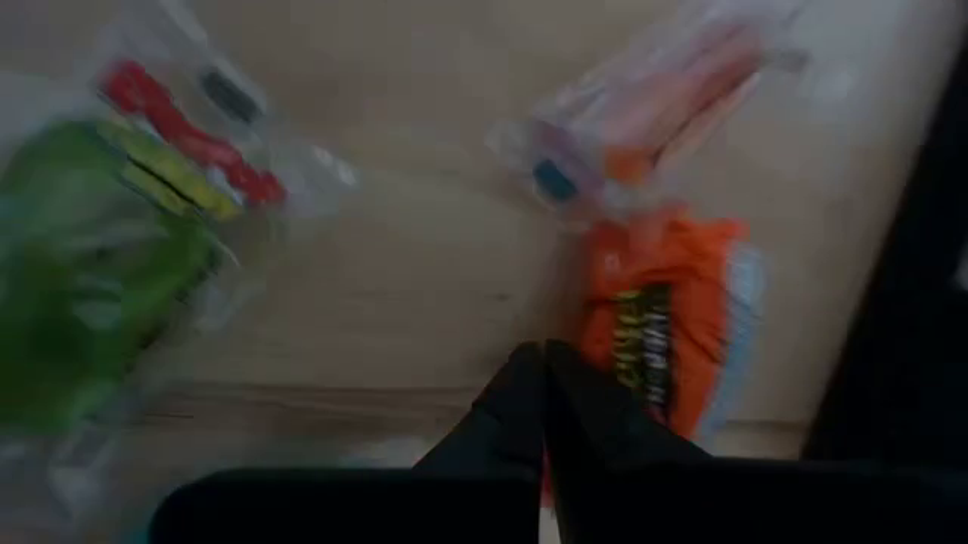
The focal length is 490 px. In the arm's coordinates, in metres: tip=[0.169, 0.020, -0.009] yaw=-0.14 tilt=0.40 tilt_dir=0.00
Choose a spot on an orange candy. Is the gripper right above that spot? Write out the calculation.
Orange candy: at (657, 327)
Where the gripper would land: (529, 351)
Offset right in the image: about 0.025 m
Offset up in the image: about 0.007 m
Image right, in the arm's axes = (cos(yaw), sin(yaw)) = (cos(-0.14), sin(-0.14)) = (0.990, -0.140)
Image up, in the arm's axes = (-sin(yaw), cos(yaw)) = (0.140, 0.990)
Move = offset right * image right + offset up * image up = 0.025 * (0.990, -0.140) + 0.007 * (0.140, 0.990) = (0.026, 0.003) m
New position = tip + move = (0.169, 0.020) + (0.026, 0.003) = (0.195, 0.023) m
Distance to move = sqrt(0.026^2 + 0.003^2) = 0.026 m
Lined up (within 0.02 m)? 0.026 >= 0.02, so no
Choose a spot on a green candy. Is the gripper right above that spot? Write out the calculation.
Green candy: at (91, 287)
Where the gripper would land: (529, 351)
Offset right in the image: about -0.075 m
Offset up in the image: about 0.028 m
Image right, in the arm's axes = (cos(yaw), sin(yaw)) = (cos(-0.14), sin(-0.14)) = (0.990, -0.140)
Image up, in the arm's axes = (-sin(yaw), cos(yaw)) = (0.140, 0.990)
Move = offset right * image right + offset up * image up = -0.075 * (0.990, -0.140) + 0.028 * (0.140, 0.990) = (-0.070, 0.038) m
New position = tip + move = (0.169, 0.020) + (-0.070, 0.038) = (0.099, 0.058) m
Distance to move = sqrt((-0.070)^2 + 0.038^2) = 0.080 m
Lined up (within 0.02 m)? 0.080 >= 0.02, so no
